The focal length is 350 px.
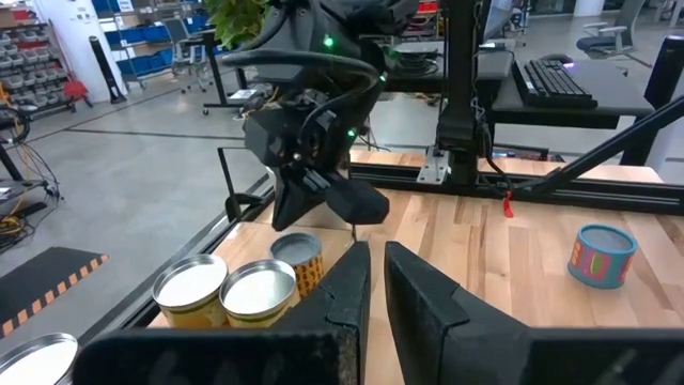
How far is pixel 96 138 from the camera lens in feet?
13.62

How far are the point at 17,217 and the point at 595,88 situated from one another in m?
3.65

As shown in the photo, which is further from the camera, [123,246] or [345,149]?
[123,246]

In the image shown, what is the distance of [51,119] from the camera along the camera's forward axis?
4991 mm

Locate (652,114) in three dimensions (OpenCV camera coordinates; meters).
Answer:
(0.469, -0.124, 0.522)

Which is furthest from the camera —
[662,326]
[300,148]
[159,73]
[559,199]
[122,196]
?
[159,73]

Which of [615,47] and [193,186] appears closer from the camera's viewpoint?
[193,186]

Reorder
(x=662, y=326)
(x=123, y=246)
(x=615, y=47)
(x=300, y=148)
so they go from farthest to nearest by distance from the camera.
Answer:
1. (x=615, y=47)
2. (x=123, y=246)
3. (x=662, y=326)
4. (x=300, y=148)

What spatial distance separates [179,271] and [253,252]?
17.8 cm

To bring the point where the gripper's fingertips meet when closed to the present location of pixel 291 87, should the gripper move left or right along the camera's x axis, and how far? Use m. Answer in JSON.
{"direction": "left", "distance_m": 0.055}

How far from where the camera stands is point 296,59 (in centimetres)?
25.6

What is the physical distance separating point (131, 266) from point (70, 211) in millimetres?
1140

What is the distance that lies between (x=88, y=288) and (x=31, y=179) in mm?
1905

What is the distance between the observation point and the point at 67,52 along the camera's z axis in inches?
188.57

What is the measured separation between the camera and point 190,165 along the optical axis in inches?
126.92

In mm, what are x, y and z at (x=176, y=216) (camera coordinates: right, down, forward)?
(-1194, 146, 2447)

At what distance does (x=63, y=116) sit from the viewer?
5.13 metres

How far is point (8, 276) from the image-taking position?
6.127ft

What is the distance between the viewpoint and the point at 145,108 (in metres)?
5.17

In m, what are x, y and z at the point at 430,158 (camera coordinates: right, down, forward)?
(0.191, -0.083, 0.778)

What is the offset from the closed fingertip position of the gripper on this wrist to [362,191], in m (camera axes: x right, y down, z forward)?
(0.007, -0.023, 0.216)

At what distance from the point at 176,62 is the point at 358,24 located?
6.36 m

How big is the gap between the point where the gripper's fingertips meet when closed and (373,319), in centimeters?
36.0

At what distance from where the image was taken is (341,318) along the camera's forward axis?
0.198 ft

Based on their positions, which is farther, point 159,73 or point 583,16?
point 159,73

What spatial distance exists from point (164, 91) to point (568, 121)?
248.71 inches

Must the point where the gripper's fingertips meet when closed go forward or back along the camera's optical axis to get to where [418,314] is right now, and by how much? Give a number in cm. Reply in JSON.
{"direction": "back", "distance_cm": 4.0}
